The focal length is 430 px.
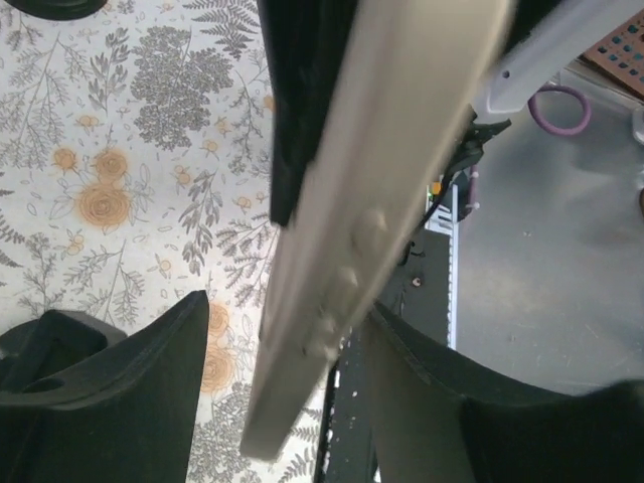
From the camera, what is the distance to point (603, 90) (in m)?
0.744

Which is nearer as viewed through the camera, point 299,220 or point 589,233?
point 299,220

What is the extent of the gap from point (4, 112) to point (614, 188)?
773 millimetres

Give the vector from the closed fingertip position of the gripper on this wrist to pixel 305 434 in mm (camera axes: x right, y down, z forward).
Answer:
(-2, 149, 228)

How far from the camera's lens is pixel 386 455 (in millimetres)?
105

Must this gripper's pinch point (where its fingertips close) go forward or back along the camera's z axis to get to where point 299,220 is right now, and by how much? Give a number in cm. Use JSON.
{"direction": "back", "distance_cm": 6.4}

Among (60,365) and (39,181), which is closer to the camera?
(60,365)

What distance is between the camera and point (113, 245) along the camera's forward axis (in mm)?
367

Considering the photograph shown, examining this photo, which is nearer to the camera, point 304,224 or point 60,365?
point 304,224

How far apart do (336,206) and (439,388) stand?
3.6 centimetres

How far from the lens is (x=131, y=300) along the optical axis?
14.06 inches

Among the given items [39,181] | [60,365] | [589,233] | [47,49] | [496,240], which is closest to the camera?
[60,365]

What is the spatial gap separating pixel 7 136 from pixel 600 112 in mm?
812

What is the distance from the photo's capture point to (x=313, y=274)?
6.9 cm

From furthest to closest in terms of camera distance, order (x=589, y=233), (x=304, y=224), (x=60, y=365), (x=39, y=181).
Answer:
(x=589, y=233), (x=39, y=181), (x=60, y=365), (x=304, y=224)

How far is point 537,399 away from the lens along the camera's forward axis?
0.208ft

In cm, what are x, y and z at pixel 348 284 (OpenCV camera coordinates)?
(0.4, 0.7, 6.9)

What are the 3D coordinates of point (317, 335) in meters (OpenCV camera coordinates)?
(-0.001, 0.017, 0.080)

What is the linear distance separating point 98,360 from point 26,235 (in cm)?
32.8

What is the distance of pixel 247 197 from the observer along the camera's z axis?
1.417ft

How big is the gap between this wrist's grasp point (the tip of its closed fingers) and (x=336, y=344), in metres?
0.068

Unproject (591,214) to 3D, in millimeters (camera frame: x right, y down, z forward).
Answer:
(371, -37, 622)

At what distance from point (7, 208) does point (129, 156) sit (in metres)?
0.112

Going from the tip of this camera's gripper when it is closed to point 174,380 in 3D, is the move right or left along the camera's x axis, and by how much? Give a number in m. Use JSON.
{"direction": "left", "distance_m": 0.022}

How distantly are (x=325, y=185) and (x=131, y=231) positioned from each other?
0.358 m

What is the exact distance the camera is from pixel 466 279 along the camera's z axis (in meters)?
0.498

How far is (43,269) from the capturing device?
339mm
